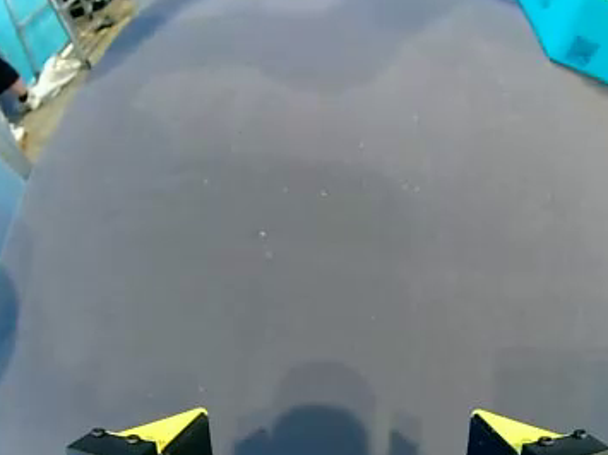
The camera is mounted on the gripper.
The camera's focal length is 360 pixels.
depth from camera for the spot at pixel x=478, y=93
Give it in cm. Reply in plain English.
Measured from the camera, the spot at pixel x=478, y=93 is 35.0 cm away.

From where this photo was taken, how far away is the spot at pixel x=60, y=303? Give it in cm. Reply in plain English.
The z-distance from the camera to the spot at pixel x=60, y=303 is 27.2 cm.

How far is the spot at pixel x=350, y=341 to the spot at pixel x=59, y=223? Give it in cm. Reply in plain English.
The distance separating the spot at pixel x=350, y=341 and the spot at pixel x=59, y=223 is roughly 30.7 cm.

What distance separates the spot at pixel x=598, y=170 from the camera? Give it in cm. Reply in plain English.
From where the picture was taken, the spot at pixel x=598, y=170 is about 30.2 cm away.

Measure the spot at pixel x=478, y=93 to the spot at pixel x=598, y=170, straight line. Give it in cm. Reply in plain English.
The distance from the spot at pixel x=478, y=93 to the spot at pixel x=598, y=170 is 16.3 cm.

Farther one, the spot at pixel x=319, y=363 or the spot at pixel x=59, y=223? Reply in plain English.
Comparing how far the spot at pixel x=319, y=363 and the spot at pixel x=59, y=223 are from the camera, the farther is the spot at pixel x=59, y=223.

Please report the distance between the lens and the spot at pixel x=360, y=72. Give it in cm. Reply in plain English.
The spot at pixel x=360, y=72 is at a depth of 36.6 cm.

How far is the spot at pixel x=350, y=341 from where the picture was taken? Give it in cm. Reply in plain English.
From the lens, the spot at pixel x=350, y=341 is about 24.3 cm away.

